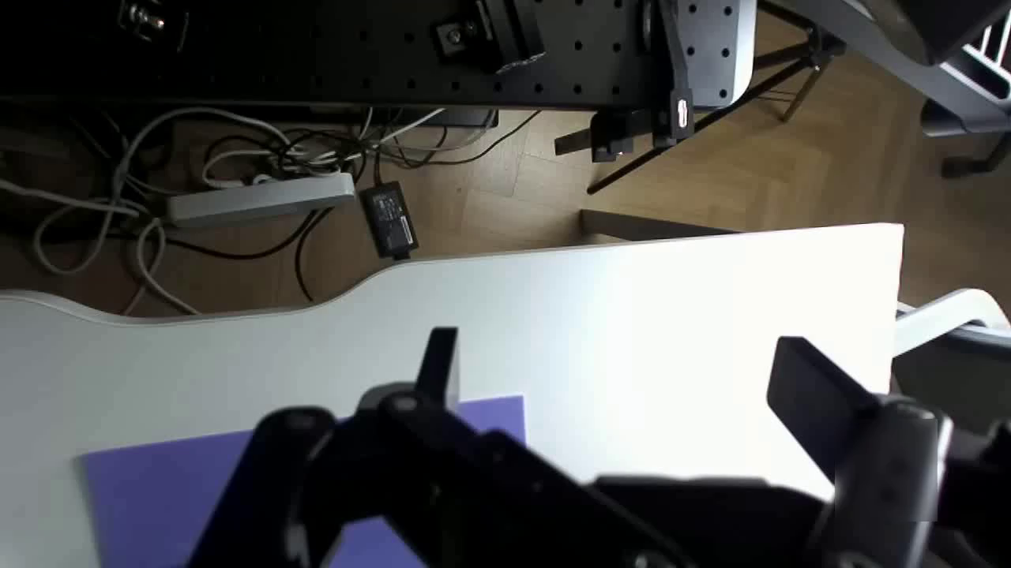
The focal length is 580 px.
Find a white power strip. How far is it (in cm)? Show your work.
Position in the image: (219, 207)
Endpoints: (167, 215), (354, 188)
Size in the image = √((354 - 167)² + (215 - 188)²) = 189 px
True size ≈ 34.5 cm
Depth = focal length × true size / size in the image = 580 × 34.5 / 189 = 105.9 cm
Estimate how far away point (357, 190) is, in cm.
129.3
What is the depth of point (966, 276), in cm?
189.1
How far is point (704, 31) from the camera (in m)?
0.467
